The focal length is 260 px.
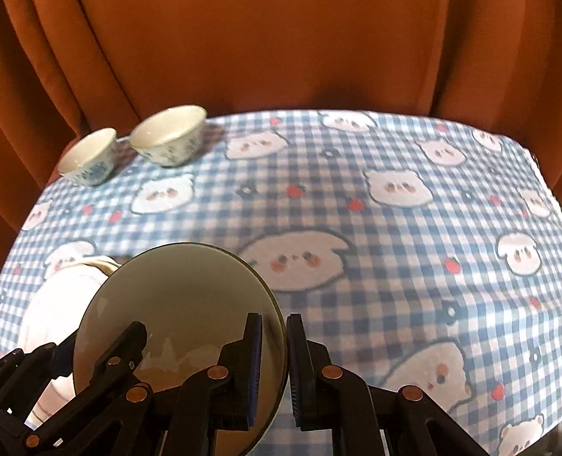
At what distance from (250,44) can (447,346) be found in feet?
1.686

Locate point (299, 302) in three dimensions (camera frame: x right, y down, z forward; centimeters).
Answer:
(1.8, 7.2, 24.6)

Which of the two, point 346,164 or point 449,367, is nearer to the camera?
point 449,367

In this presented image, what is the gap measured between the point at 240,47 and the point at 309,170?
257mm

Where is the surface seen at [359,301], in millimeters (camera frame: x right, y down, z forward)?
(79, 72, 243)

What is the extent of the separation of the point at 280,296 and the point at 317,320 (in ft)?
0.143

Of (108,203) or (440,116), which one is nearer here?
(108,203)

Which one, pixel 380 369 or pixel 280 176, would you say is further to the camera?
pixel 280 176

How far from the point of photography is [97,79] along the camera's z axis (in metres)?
0.348

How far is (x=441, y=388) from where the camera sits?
179 mm

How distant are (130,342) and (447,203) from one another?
1.313 feet

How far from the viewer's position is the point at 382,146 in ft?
1.342

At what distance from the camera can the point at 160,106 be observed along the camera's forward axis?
452mm

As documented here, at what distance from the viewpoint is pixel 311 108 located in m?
0.482

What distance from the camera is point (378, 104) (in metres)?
0.460

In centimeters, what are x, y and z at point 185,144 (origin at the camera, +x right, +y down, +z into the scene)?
(-13.4, -12.2, 34.2)

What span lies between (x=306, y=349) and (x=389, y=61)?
0.497 m

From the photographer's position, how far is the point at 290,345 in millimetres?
94

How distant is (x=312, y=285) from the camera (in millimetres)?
258

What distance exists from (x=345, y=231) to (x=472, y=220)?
0.204 meters

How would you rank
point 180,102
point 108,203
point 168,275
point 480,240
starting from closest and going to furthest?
point 168,275
point 480,240
point 108,203
point 180,102

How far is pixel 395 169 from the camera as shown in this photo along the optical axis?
370mm

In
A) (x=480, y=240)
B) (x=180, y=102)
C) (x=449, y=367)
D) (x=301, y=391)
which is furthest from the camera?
(x=180, y=102)
